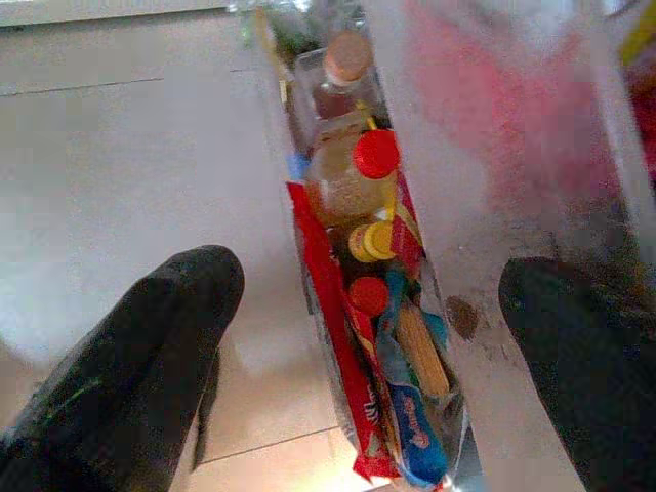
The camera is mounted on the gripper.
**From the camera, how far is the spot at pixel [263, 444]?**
Around 601 millimetres.

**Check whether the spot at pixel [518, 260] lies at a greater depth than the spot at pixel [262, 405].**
nope

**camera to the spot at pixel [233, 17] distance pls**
That's 674 millimetres.

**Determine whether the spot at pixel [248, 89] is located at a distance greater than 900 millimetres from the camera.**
nope

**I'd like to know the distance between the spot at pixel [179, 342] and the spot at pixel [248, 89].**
Roughly 661 millimetres in a straight line.

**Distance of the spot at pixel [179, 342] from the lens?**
I'd estimate 71 millimetres.

